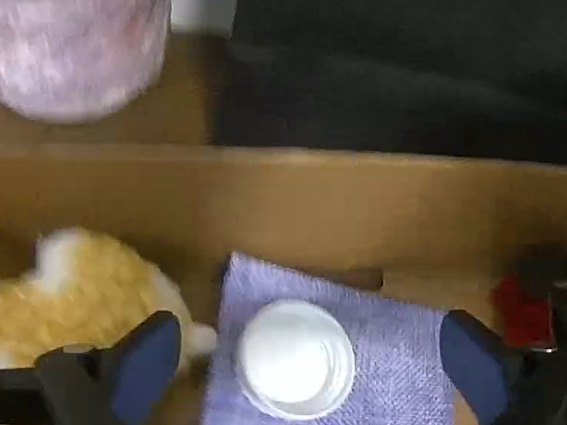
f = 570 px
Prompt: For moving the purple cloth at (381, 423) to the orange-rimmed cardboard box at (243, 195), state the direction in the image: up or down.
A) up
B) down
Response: A)

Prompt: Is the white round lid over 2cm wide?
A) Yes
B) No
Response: A)

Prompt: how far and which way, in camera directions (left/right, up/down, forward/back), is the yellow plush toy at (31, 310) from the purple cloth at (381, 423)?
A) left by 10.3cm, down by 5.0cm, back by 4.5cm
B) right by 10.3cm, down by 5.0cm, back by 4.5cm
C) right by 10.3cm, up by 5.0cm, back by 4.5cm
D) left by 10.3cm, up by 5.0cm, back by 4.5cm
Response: D)

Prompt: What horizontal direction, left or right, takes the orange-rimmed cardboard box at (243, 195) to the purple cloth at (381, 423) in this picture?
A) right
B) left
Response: A)

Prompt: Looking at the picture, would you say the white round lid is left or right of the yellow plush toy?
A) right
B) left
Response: A)

